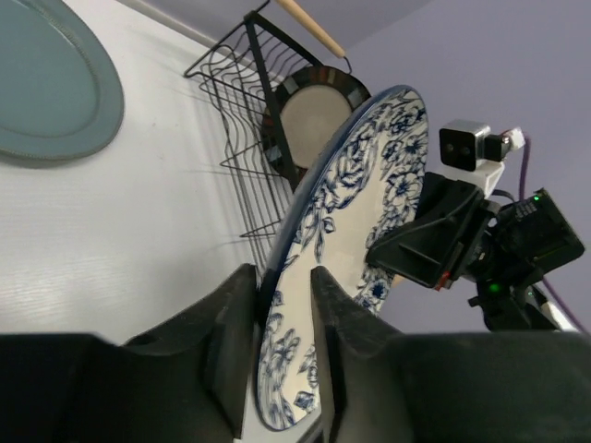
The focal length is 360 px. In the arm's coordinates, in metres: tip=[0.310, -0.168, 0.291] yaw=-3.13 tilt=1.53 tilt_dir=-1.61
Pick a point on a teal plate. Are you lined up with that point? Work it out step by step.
Teal plate: pixel (62, 101)
Spot straight below the gripper: (6, 367)
Gap right in the image ≈ -0.061 m (measured parallel to the ground, though from here the point appears right of the landing spot)
Gap up in the image ≈ 0.260 m
Image right, in the arm's axes = (cos(yaw), sin(yaw)) = (cos(-3.13), sin(-3.13)) = (-1.000, -0.012)
Image up, in the arm's axes = (-sin(yaw), cos(yaw)) = (0.012, -1.000)
Move = gap right × image right + gap up × image up = -0.061 × (-1.000, -0.012) + 0.260 × (0.012, -1.000) = (0.064, -0.259) m
New position = tip + move = (0.310, -0.168) + (0.064, -0.259) = (0.374, -0.427) m
Distance to move = √(0.064² + (-0.259)²) = 0.267 m
Lined up (within 0.02 m)? 0.267 ≥ 0.02, so no
